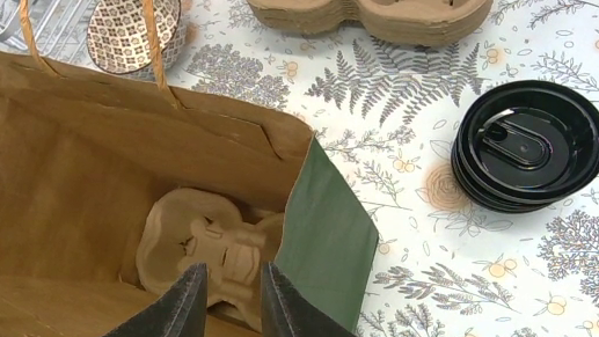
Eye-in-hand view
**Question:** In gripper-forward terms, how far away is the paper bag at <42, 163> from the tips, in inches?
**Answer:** 5.8 inches

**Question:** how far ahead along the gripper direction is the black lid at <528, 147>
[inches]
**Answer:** 6.4 inches

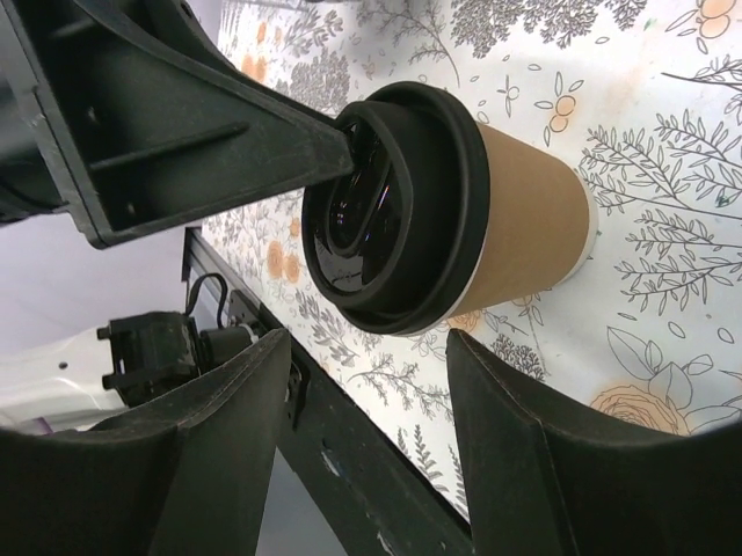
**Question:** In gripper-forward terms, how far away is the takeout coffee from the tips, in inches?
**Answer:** 0.8 inches

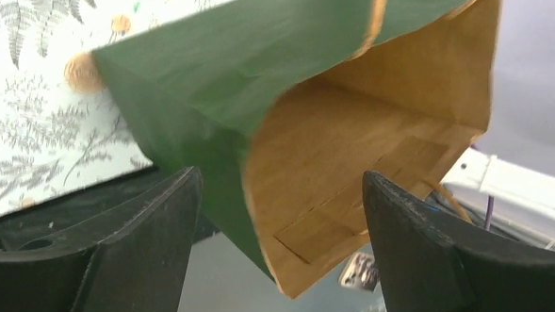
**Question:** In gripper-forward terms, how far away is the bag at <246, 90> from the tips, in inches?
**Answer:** 2.3 inches

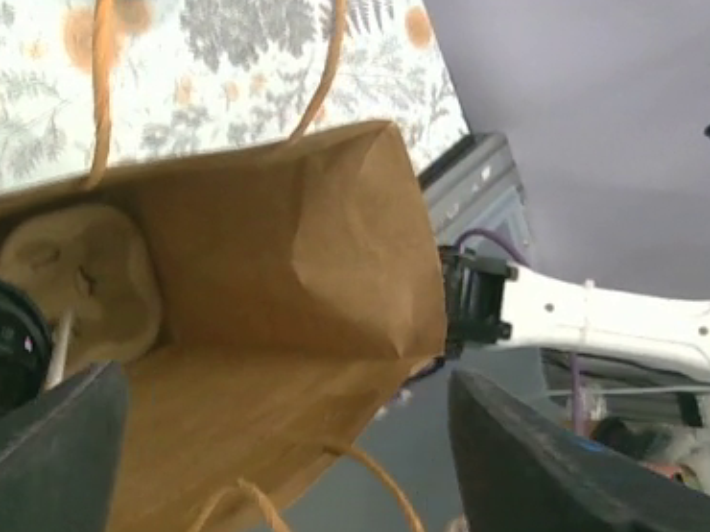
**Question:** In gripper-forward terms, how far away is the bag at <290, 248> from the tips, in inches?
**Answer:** 6.7 inches

